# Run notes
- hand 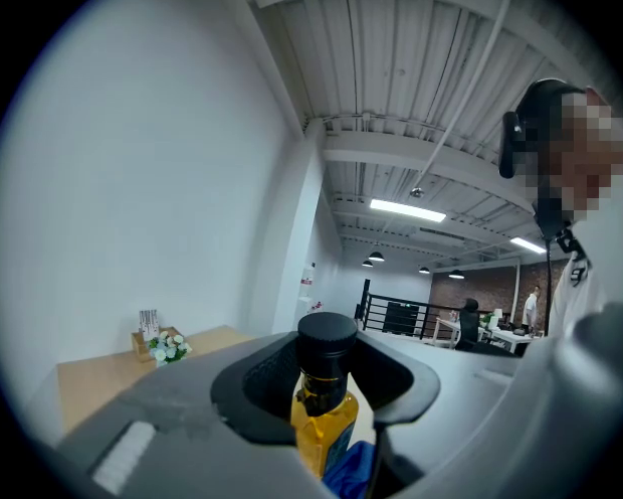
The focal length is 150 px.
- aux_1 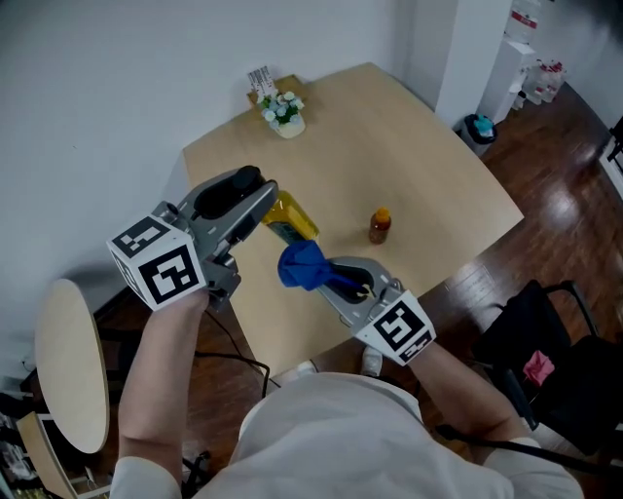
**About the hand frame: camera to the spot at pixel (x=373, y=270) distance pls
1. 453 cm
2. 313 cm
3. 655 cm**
1. 453 cm

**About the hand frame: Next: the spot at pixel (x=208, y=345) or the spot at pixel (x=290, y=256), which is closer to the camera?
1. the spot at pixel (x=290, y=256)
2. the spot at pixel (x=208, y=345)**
2. the spot at pixel (x=208, y=345)

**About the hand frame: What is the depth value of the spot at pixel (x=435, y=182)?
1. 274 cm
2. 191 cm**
2. 191 cm

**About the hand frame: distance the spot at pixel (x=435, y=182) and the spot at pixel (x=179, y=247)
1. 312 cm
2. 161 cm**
1. 312 cm

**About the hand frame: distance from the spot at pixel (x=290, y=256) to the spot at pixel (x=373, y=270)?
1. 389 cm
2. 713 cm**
1. 389 cm

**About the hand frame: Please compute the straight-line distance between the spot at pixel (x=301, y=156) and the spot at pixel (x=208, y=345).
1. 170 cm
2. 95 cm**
1. 170 cm

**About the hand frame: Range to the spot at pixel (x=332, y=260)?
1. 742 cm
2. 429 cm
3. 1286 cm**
2. 429 cm

